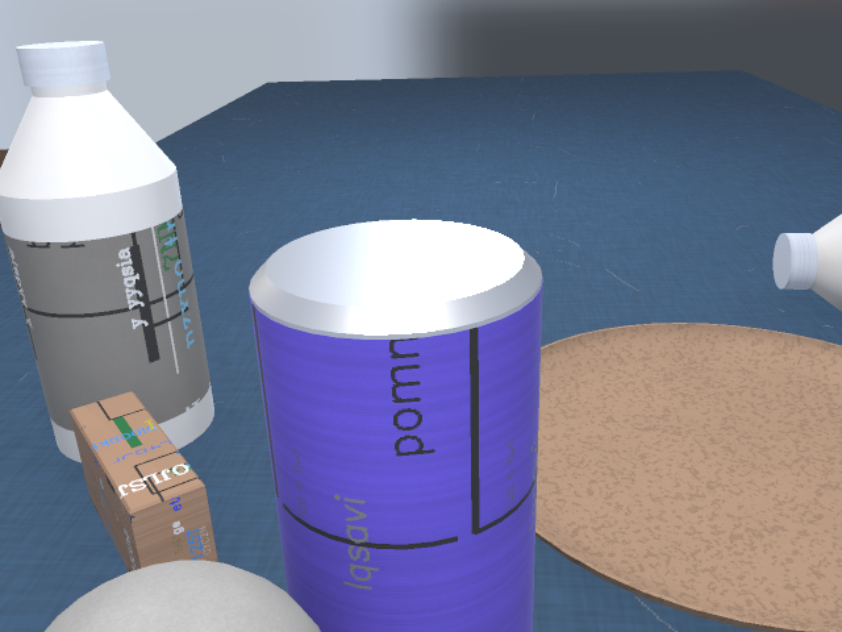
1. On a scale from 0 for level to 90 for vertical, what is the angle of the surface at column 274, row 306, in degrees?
About 46 deg
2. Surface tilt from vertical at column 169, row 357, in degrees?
About 0 deg
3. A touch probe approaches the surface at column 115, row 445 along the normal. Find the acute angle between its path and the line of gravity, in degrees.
About 0 deg
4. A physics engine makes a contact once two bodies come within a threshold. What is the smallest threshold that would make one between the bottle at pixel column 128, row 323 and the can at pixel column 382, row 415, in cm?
About 11.8 centimeters
